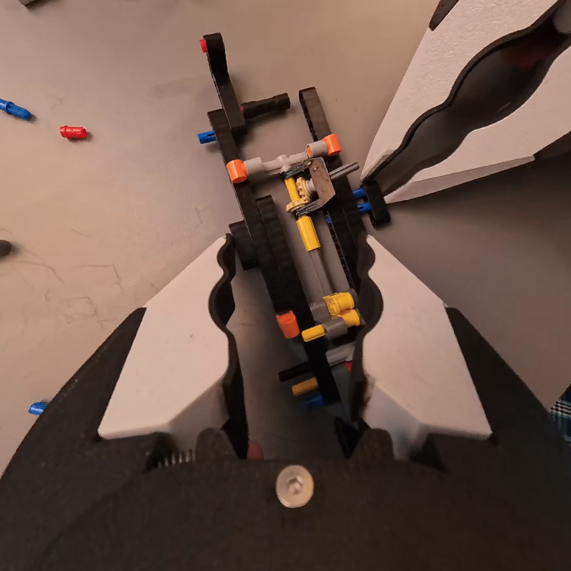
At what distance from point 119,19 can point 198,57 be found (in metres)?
0.044

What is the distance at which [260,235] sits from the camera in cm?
14.7

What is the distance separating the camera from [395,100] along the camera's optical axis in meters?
0.128

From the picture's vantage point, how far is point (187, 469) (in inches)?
2.10

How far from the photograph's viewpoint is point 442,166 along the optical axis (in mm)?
129

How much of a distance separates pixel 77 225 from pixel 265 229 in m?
0.091

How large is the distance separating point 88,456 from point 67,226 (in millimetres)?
130

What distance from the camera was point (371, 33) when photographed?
163 millimetres

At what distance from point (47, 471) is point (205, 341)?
0.037m

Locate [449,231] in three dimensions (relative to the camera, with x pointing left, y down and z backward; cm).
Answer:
(-8.9, -3.0, -16.3)

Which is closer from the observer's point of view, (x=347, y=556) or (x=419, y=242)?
(x=347, y=556)

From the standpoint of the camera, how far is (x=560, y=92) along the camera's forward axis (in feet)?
0.333

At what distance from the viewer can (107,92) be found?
0.155m

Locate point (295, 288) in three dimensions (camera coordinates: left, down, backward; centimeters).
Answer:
(-0.5, 0.0, -14.8)

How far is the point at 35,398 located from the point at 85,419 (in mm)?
114

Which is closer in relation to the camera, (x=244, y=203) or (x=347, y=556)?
(x=347, y=556)

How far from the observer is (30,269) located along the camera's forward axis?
151 mm

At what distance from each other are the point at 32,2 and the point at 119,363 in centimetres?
19.9

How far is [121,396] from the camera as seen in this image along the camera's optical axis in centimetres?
7.0

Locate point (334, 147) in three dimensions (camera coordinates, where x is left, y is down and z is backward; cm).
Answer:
(-2.4, -6.7, -14.5)
